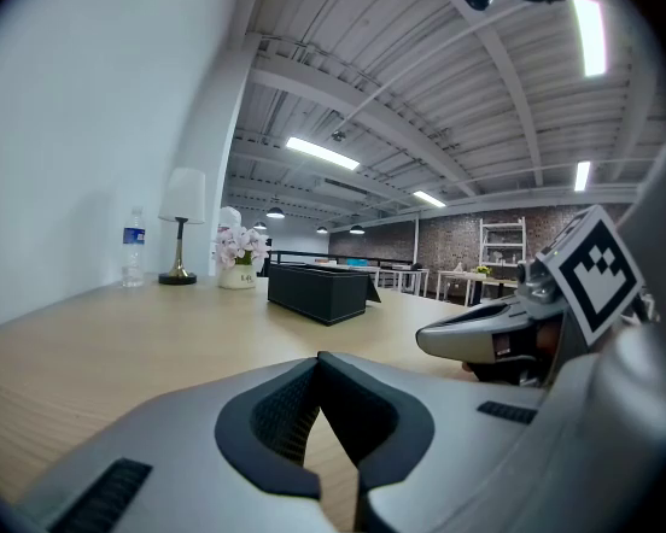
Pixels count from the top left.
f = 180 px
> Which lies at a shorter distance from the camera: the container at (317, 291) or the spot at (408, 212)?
The container at (317, 291)
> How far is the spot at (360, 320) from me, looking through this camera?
Approximately 0.35 meters
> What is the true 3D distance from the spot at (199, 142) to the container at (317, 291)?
Approximately 1.25 meters
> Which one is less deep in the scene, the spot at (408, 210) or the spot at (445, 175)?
The spot at (445, 175)
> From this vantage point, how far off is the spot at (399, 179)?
Approximately 3.94 meters
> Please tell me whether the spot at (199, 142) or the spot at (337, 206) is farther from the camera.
The spot at (337, 206)
